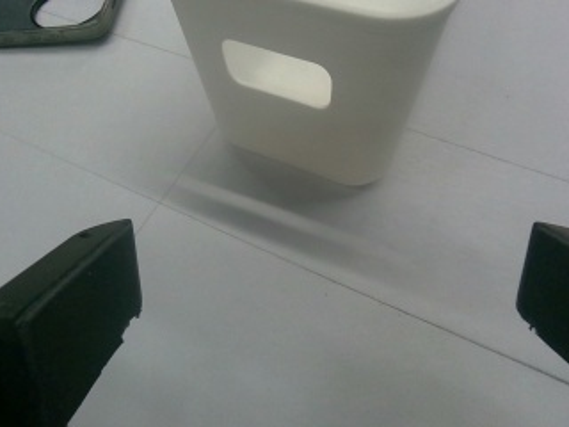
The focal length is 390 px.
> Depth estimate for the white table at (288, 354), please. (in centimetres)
15.2 centimetres.
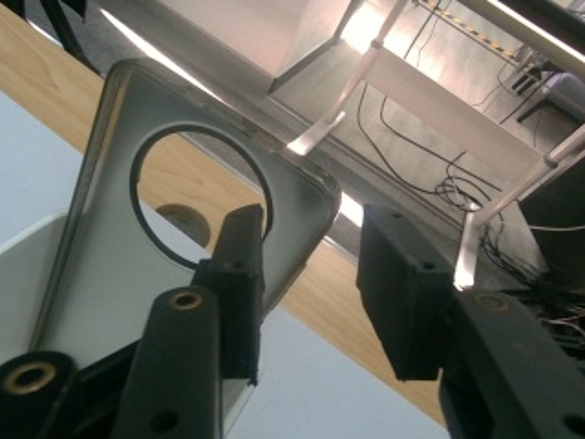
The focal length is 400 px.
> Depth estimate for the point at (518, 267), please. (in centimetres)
162.0 centimetres.
